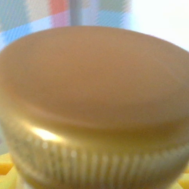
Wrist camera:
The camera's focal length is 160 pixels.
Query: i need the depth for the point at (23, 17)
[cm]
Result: Estimated at 35.9 centimeters.
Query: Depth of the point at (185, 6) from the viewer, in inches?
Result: I'd say 16.5 inches.
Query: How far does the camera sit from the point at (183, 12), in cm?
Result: Looks like 42.8 centimeters.
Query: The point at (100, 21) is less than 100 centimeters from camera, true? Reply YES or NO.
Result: YES.
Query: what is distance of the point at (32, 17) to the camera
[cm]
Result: It's about 38.4 centimeters away.
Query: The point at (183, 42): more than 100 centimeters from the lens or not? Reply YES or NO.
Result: NO.
